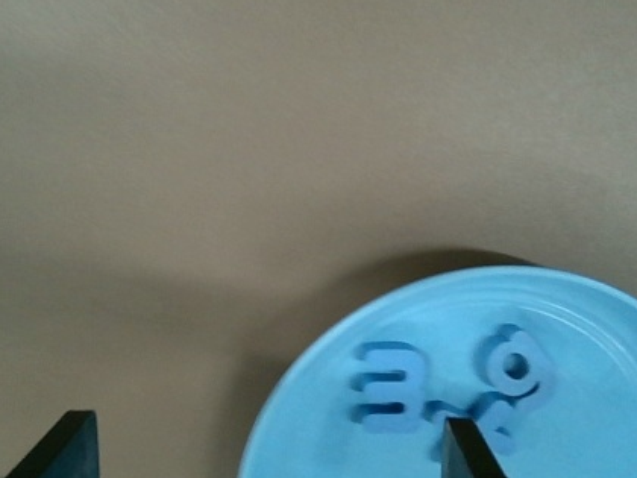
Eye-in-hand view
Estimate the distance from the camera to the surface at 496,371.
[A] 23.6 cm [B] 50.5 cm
[A] 23.6 cm
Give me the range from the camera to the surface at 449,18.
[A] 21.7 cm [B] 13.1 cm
[A] 21.7 cm
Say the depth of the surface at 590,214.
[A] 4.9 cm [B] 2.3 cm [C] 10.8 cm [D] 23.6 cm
[D] 23.6 cm
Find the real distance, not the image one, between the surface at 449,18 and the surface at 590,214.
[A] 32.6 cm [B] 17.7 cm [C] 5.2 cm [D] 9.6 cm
[D] 9.6 cm
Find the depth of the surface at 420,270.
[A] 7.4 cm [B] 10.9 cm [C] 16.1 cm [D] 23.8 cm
[D] 23.8 cm
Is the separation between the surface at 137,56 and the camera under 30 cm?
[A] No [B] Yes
[B] Yes
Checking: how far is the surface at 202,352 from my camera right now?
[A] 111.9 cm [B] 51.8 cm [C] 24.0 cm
[C] 24.0 cm
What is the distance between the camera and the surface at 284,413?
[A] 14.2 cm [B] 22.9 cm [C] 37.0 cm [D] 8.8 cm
[B] 22.9 cm
